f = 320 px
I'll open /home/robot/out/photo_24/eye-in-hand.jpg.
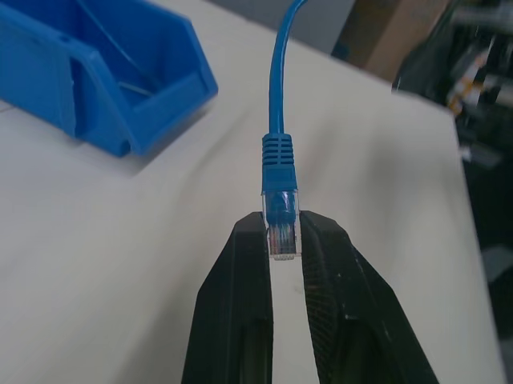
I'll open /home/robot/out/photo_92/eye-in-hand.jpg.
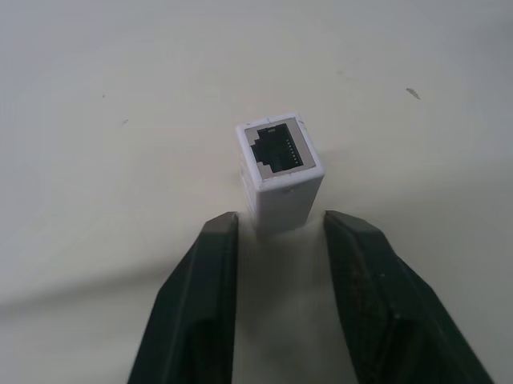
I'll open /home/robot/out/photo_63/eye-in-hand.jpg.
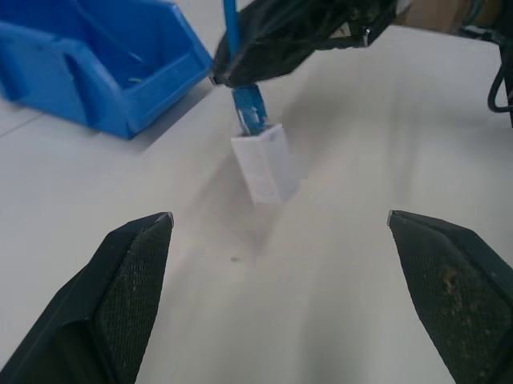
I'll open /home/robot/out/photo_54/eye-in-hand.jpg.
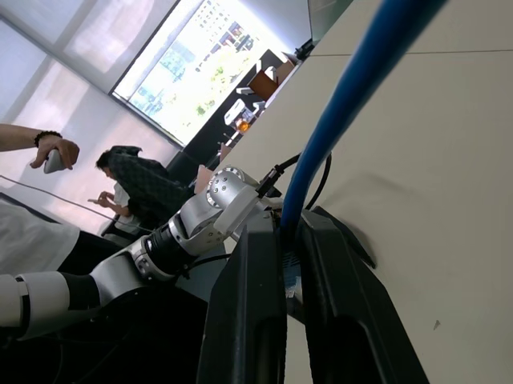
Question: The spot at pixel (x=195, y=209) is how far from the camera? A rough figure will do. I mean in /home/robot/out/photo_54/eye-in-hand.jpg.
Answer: Roughly 13 inches.

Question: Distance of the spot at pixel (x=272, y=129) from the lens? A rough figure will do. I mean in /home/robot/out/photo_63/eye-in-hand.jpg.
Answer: Roughly 6 inches.

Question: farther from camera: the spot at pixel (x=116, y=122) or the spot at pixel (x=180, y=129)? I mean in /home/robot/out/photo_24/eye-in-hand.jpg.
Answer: The spot at pixel (x=180, y=129).

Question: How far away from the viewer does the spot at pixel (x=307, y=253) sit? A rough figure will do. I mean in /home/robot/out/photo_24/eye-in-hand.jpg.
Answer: Roughly 3 inches.

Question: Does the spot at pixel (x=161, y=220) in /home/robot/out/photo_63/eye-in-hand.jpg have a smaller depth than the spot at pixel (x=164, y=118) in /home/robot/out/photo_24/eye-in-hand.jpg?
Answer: Yes.

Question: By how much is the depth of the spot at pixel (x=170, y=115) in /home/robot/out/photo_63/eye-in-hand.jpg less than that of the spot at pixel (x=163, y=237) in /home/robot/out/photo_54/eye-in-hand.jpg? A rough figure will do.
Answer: 2 inches.

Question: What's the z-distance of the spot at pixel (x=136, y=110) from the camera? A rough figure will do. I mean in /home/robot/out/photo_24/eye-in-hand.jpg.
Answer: Roughly 8 inches.

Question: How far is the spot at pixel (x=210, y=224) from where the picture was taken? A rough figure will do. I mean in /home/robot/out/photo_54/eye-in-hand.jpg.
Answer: Roughly 13 inches.

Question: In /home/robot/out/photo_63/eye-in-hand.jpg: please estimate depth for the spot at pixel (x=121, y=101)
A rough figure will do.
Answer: Roughly 9 inches.

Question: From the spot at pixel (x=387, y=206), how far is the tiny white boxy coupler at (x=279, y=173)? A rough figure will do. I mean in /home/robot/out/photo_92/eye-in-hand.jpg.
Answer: Roughly 2 inches.

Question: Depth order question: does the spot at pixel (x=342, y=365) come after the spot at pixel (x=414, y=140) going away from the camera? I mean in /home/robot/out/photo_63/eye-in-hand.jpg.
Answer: No.

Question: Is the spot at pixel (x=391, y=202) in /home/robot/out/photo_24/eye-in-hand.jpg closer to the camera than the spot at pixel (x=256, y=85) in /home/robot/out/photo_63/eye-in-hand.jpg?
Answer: No.

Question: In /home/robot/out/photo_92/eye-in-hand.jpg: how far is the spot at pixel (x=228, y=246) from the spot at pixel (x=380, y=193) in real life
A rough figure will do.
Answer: Roughly 2 inches.

